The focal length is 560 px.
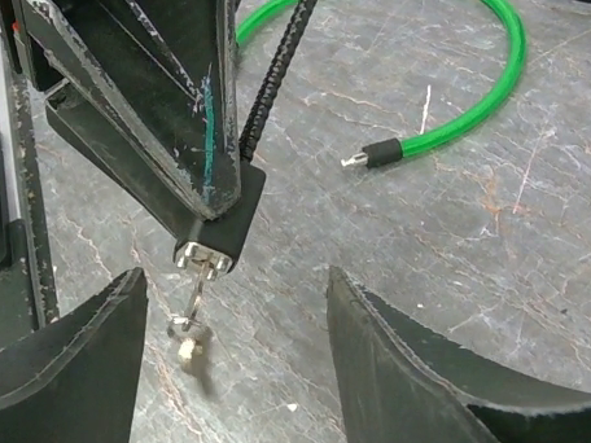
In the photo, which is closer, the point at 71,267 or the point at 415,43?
the point at 71,267

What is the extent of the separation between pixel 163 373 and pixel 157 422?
3.0 centimetres

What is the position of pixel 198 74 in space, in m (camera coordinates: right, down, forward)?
(-0.030, -0.045, 0.169)

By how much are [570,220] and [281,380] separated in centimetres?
20.4

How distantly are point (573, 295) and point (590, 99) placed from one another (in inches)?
6.78

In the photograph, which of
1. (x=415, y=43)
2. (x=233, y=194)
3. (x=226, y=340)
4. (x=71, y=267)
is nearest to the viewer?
(x=233, y=194)

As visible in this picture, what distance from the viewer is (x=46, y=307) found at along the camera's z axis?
1.274ft

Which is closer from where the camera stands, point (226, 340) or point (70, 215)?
point (226, 340)

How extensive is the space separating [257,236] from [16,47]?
0.24m

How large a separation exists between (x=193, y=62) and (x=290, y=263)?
22.3cm

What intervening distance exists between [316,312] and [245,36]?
323mm

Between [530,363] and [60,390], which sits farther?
[530,363]

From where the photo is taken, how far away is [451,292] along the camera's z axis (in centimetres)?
34.5

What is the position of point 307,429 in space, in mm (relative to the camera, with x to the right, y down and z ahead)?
(6, 113, 306)

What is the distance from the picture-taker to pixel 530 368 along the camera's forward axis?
1.014 ft

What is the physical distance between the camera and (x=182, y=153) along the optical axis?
0.526 feet

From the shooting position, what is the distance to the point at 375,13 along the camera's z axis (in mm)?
548

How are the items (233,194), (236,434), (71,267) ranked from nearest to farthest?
1. (233,194)
2. (236,434)
3. (71,267)

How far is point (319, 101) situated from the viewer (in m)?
0.48

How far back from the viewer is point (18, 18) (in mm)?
156

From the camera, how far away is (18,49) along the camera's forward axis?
0.585 ft

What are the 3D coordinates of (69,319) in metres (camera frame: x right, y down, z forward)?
(-0.043, 0.019, 0.102)

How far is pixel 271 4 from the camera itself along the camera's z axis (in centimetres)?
57.1
